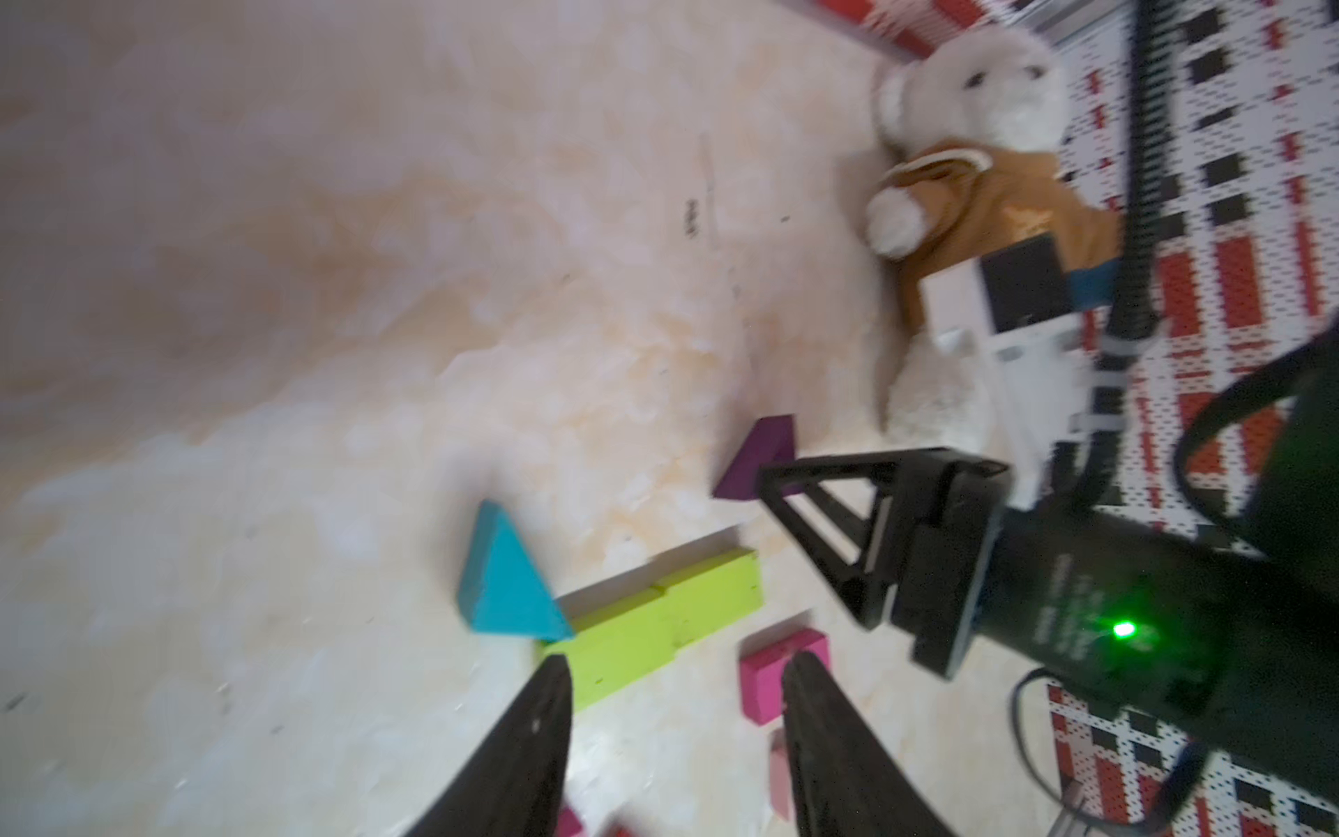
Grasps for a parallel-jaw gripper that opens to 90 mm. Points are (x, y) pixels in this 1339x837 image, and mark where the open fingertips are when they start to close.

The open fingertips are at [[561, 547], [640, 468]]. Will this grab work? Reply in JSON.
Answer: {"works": false, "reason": "misses"}

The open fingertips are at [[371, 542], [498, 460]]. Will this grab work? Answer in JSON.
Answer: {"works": false, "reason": "slips"}

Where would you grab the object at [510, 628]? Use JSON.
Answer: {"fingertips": [[428, 633], [545, 544]]}

